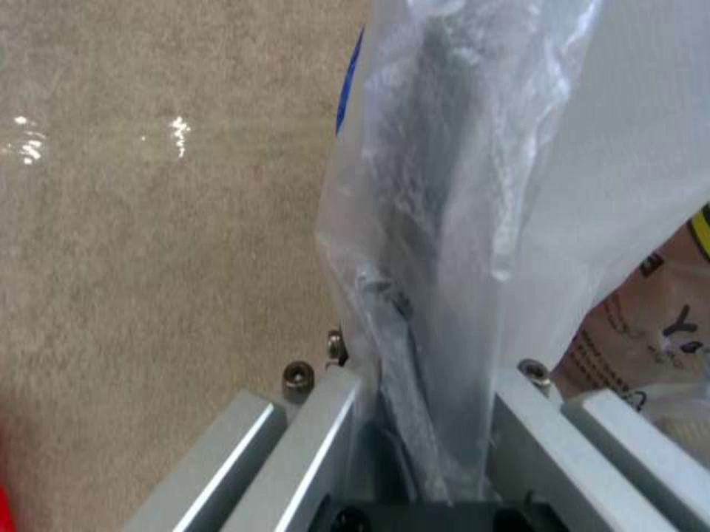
Quick one: depth of pixel (x=183, y=273)? No need to be exact. Say it as you would aloud.
Answer: thirty-seven centimetres
What's the z-distance of pixel (x=153, y=344) from the camera? No need to be exact. Say it as you would aloud.
Answer: thirty-six centimetres
depth from camera for pixel (x=35, y=504)
No need to be exact. Say it as you would aloud.
Answer: thirty-two centimetres
Could you estimate how far pixel (x=49, y=253) is from the camera? No need to be exact. Say it as you would aloud.
Answer: thirty-six centimetres
how far pixel (x=211, y=209) from pixel (x=313, y=279)
No need to be exact. Say it as you would aloud.
Answer: thirteen centimetres
